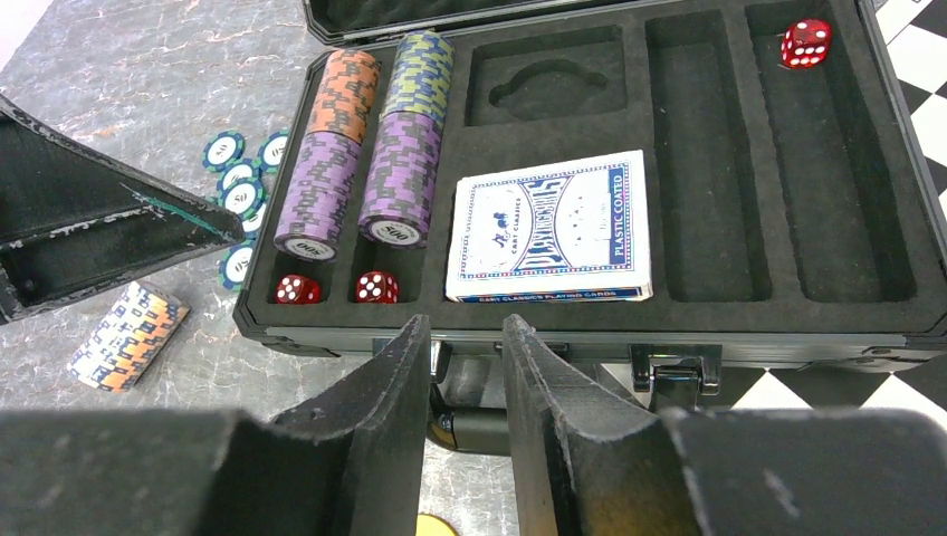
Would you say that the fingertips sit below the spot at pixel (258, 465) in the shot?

No.

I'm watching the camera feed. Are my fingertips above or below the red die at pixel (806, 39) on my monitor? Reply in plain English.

The fingertips appear below the red die at pixel (806, 39) in the picture.

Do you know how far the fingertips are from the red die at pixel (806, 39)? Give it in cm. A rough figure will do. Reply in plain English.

From the end effector fingertips to the red die at pixel (806, 39) it is 25 cm.

